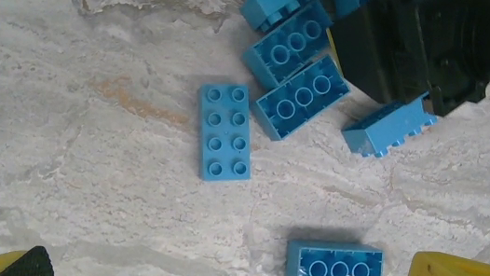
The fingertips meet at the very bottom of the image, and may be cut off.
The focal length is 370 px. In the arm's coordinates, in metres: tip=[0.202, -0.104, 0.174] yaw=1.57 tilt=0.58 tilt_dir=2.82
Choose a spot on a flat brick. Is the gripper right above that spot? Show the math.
Flat brick: pixel (224, 132)
Going straight down, the gripper lands at: (178, 209)
Gap right in the picture ≈ 0.028 m
Gap up in the picture ≈ 0.051 m
Picture right, in the arm's axes = (cos(yaw), sin(yaw)) = (cos(1.57), sin(1.57)) = (0.001, 1.000)
Picture up, in the arm's axes = (-sin(yaw), cos(yaw)) = (-1.000, 0.001)
Move = gap right × picture right + gap up × picture up = 0.028 × (0.001, 1.000) + 0.051 × (-1.000, 0.001) = (-0.051, 0.028) m
Target = tip + move = (0.202, -0.104) + (-0.051, 0.028) = (0.151, -0.076) m
Length of the move = √((-0.051)² + 0.028²) = 0.058 m
Lined up (within 0.02 m)? 0.058 ≥ 0.02, so no
